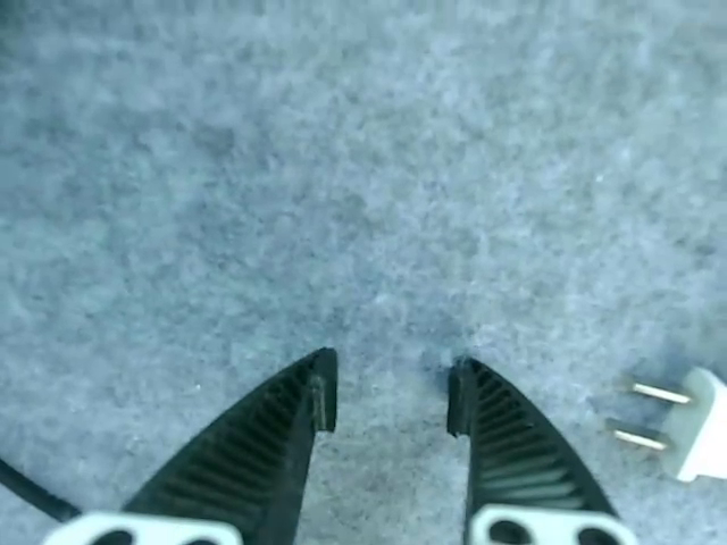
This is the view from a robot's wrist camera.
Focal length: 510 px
How distant is the spot at pixel (502, 353) from the white two-prong plug at pixel (687, 424), in meters? Round it. Leave out the unit.
0.04
I'd like to know the distance between the spot at pixel (550, 296) and the spot at pixel (199, 214). (in meters) Round it. Leave out the unit.
0.08
What's the camera depth reading for the spot at pixel (199, 148), in meters? Round it. Leave out the unit.
0.10
distance from the spot at pixel (312, 337) to the spot at pixel (568, 510), in meters? Round it. Leave out the unit.
0.06
Find the depth of the white two-prong plug at pixel (687, 424). (in meters) Round it. Leave out the unit.
0.11
For this image, determine the depth of the spot at pixel (312, 337). (in meters) Round it. Leave out the unit.
0.11
Find which of the spot at pixel (568, 510) and the spot at pixel (550, 296) lies farther from the camera.
spot at pixel (550, 296)
Say the depth of the spot at pixel (448, 18). (in meters) Round it. Leave out the unit.
0.09
